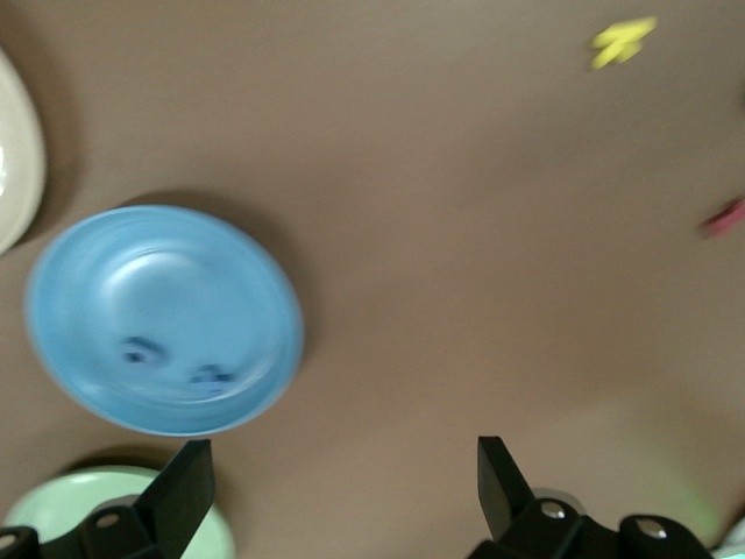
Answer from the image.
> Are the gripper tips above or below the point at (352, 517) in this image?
Above.
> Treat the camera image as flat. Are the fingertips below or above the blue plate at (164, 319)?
Below.
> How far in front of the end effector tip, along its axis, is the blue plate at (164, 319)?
8.1 inches.
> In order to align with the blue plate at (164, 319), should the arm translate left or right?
Left.
